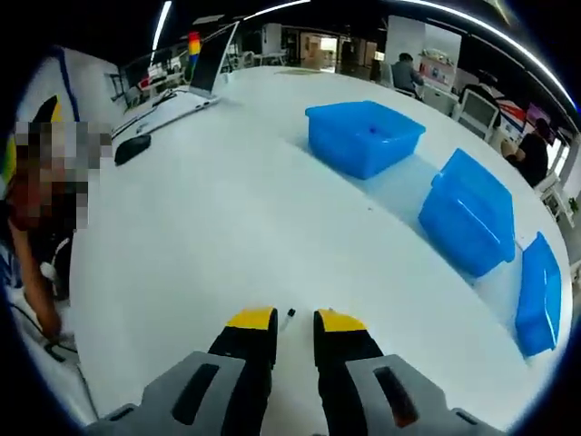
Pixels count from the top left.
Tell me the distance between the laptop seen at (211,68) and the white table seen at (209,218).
approx. 0.511 m
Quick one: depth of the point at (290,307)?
approx. 0.131 m
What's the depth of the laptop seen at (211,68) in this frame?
approx. 0.392 m
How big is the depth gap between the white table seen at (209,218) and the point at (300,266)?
approx. 0.032 m
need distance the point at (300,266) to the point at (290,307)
approx. 0.035 m
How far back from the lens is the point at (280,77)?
approx. 0.701 m
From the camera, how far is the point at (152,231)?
approx. 0.174 m
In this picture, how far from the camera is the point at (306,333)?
approx. 0.119 m
